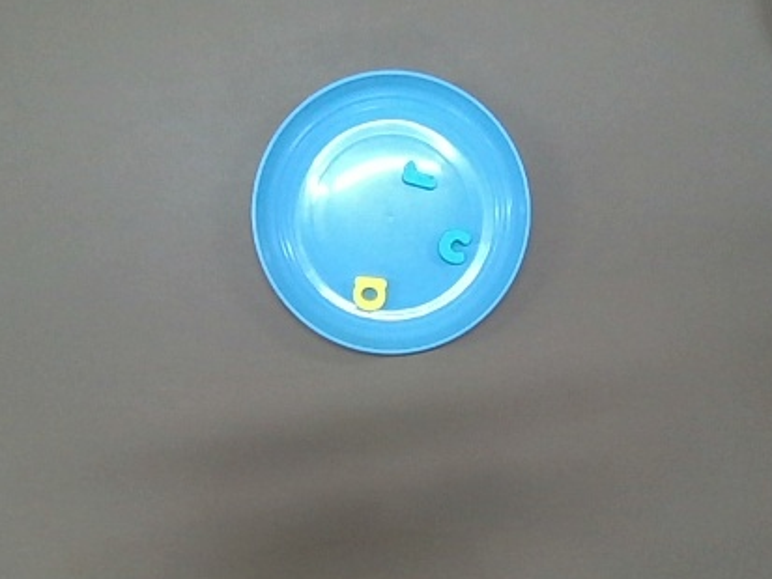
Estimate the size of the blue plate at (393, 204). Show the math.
Actual size: about 19.8 cm
Opposite edges: (391, 71), (391, 352)
Size in the image = 352 - 71 = 281 px
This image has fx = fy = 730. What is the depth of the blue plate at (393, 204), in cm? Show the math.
Distance from the camera = focal length * actual size / size in the image = 730 * 19.8 / 281 = 51.4 cm
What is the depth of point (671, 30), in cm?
52.3
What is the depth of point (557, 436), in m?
0.57
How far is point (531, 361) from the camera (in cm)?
55.8
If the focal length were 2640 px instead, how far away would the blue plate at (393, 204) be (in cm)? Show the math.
Distance from the camera = focal length * actual size / size in the image = 2640 * 19.8 / 281 = 186.0 cm
